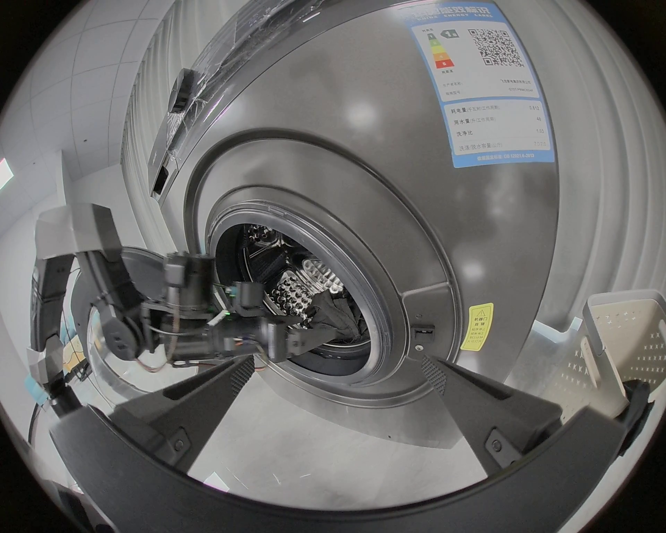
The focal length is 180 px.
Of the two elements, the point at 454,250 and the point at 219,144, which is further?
the point at 219,144

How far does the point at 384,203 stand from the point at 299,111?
91 millimetres

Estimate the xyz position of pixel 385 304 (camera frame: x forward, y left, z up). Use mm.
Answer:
(163, -48, -36)

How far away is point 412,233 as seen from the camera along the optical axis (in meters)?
0.118

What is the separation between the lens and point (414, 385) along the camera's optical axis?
0.651 feet

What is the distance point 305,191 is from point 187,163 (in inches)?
7.81

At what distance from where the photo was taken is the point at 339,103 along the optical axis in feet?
0.297

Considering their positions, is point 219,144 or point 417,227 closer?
point 417,227

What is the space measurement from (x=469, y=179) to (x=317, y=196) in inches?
4.26

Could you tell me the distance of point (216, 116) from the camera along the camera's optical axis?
128 mm

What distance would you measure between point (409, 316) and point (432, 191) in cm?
11.2

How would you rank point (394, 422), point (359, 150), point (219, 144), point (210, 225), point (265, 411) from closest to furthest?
point (359, 150)
point (219, 144)
point (210, 225)
point (394, 422)
point (265, 411)

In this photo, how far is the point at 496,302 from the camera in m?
0.105

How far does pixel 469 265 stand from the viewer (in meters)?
0.105

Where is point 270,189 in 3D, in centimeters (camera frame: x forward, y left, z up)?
(15.8, 6.0, 7.3)

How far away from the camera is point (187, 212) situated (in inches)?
9.74

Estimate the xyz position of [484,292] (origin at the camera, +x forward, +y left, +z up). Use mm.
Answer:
(107, -111, -20)

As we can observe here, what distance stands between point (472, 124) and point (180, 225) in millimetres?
435

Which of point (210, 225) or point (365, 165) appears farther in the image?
point (210, 225)

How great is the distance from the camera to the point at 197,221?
0.251 meters

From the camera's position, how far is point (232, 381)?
7.1 cm

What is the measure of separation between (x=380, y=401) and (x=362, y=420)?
0.506 feet

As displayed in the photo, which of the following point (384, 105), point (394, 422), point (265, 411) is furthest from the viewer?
point (265, 411)
